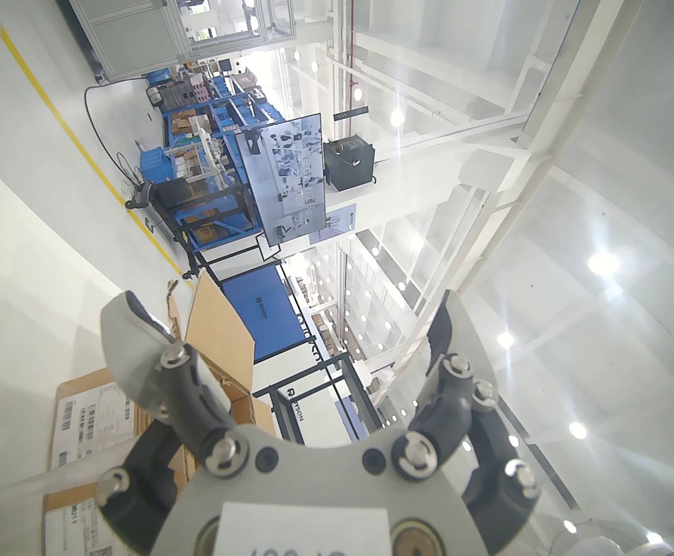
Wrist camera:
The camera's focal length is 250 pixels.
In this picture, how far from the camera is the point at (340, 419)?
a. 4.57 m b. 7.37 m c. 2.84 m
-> c
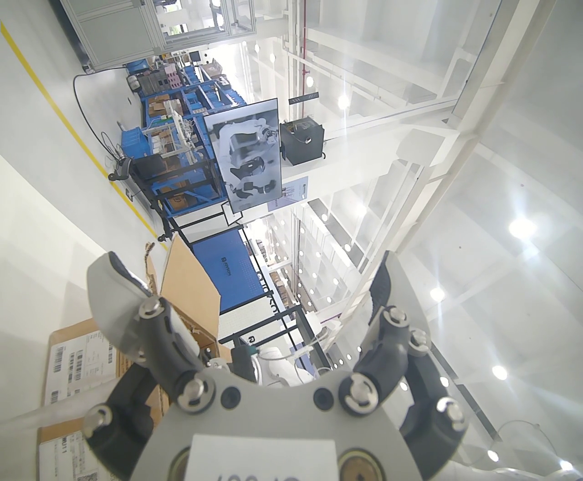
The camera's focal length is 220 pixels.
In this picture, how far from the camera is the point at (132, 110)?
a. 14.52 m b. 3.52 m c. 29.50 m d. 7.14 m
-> b
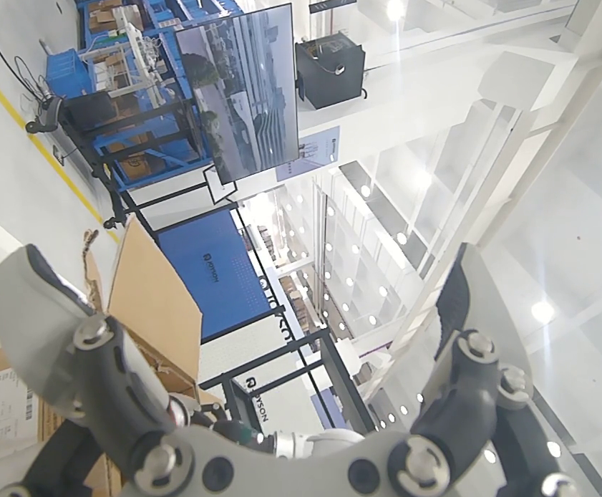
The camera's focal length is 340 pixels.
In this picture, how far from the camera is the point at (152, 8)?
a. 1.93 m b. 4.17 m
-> b
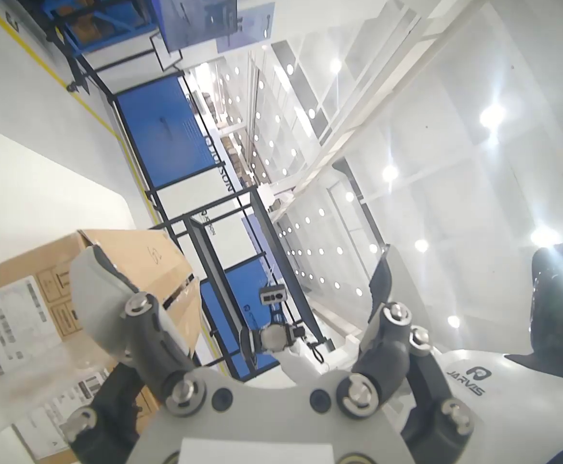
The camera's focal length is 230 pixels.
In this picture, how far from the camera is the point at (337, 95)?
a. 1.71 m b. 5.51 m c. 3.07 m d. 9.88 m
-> b
